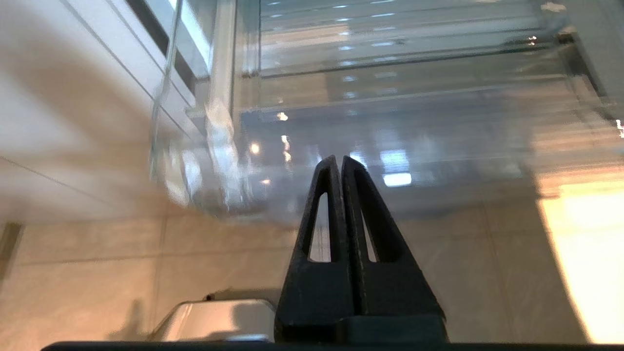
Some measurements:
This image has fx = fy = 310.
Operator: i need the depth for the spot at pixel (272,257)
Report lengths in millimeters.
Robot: 1143mm
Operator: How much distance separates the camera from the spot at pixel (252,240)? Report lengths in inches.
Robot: 46.1in
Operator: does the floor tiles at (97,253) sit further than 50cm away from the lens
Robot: Yes
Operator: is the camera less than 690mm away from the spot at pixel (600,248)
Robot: No
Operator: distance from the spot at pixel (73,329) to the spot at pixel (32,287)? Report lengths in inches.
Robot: 10.0in
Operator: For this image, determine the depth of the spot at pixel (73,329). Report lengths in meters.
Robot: 1.112m
